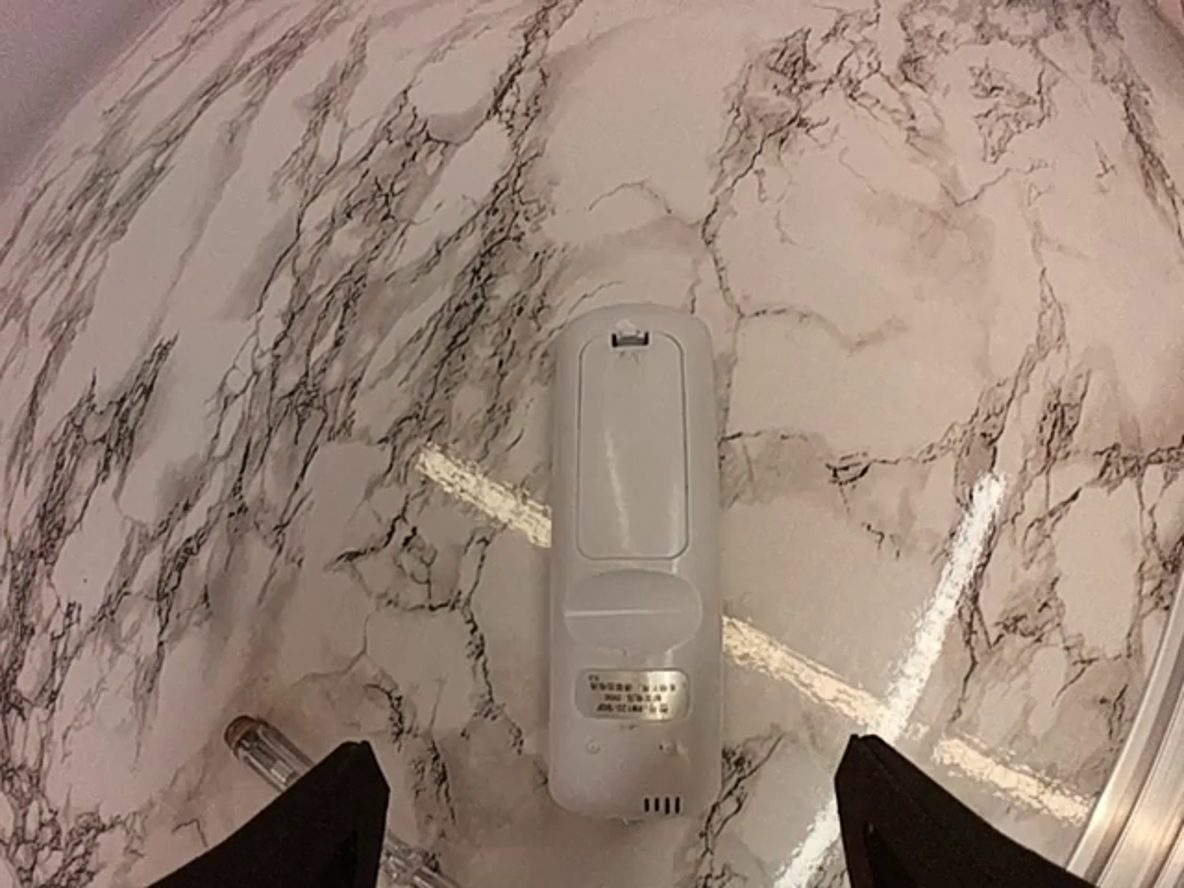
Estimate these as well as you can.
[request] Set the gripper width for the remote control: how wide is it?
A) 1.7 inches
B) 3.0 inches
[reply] A
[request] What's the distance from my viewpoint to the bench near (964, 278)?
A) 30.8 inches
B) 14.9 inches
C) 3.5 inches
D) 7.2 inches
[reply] D
